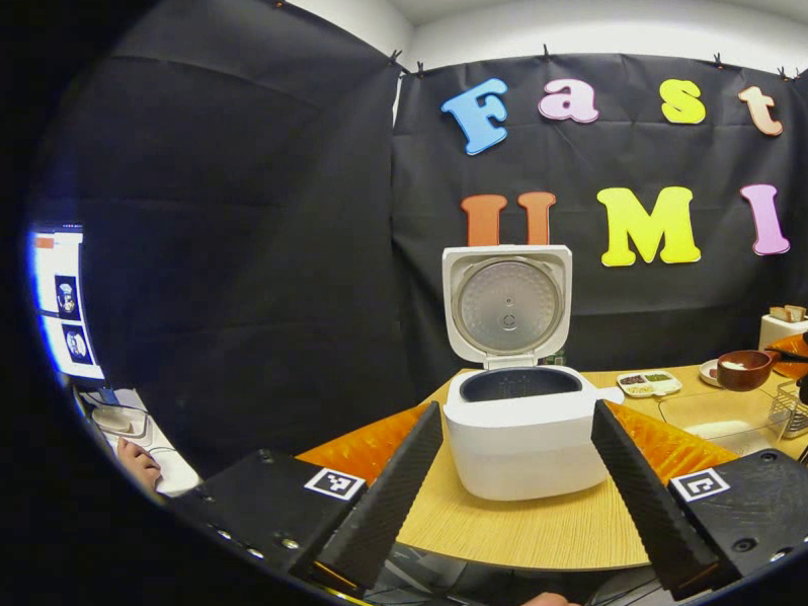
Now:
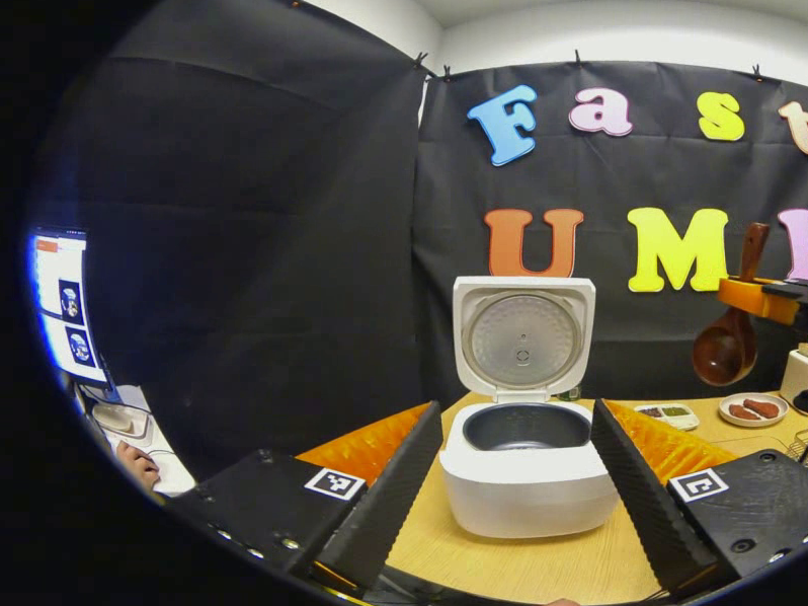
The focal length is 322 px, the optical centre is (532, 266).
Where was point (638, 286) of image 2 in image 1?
[611, 261]
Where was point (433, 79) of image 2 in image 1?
[407, 75]
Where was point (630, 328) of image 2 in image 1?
[606, 301]
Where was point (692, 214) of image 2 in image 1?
[658, 192]
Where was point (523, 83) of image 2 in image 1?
[494, 77]
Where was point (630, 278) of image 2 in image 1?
[603, 253]
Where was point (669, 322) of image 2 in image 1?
[643, 294]
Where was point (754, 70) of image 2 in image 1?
[716, 58]
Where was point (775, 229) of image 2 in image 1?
[738, 203]
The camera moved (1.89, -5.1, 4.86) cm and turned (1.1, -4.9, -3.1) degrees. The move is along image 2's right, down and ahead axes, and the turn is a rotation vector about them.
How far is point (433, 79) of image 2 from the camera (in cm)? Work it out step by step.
Same point in image 1: (407, 75)
Lens distortion: too large to triangulate
Depth by eye ≈ 113.2 cm
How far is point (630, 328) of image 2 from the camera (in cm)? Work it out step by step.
Same point in image 1: (606, 301)
Lens distortion: too large to triangulate
Depth by eye ≈ 98.3 cm
